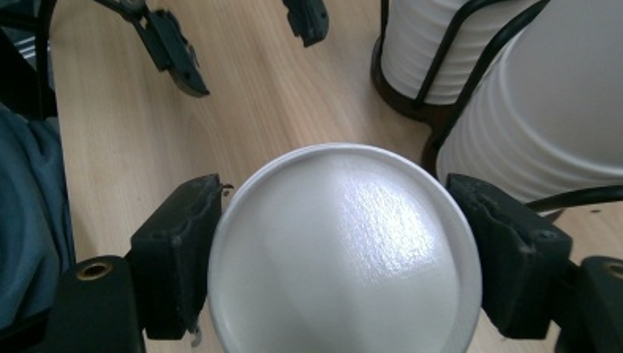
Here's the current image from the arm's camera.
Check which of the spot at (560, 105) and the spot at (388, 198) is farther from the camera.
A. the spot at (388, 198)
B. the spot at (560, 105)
B
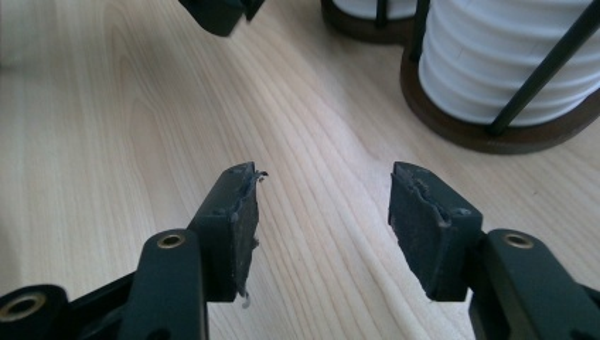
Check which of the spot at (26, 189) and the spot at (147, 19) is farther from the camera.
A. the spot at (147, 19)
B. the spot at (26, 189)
A
